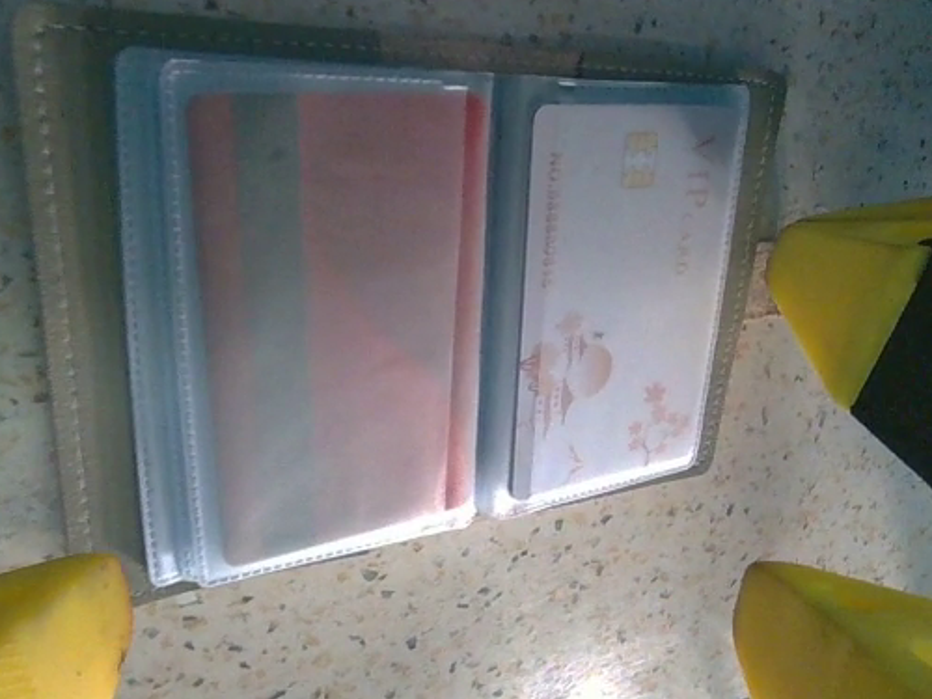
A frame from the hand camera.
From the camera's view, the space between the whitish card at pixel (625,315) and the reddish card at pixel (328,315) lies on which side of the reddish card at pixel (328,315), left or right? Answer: right
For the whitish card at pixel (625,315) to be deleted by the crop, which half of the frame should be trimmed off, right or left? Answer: right
